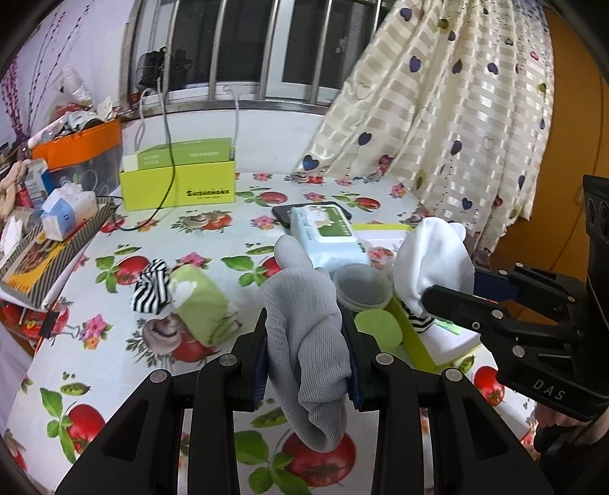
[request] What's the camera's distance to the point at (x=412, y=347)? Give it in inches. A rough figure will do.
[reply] The point at (x=412, y=347) sits about 10 in away.
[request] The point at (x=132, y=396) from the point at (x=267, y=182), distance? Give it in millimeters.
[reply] That's roughly 614 mm.
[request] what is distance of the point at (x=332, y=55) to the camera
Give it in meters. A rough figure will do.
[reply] That's 0.53 m.
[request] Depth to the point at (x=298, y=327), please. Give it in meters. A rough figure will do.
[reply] About 0.09 m from the camera.
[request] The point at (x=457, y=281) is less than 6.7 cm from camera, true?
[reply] No.
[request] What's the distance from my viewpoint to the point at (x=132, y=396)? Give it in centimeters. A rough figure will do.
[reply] That's 5 cm.
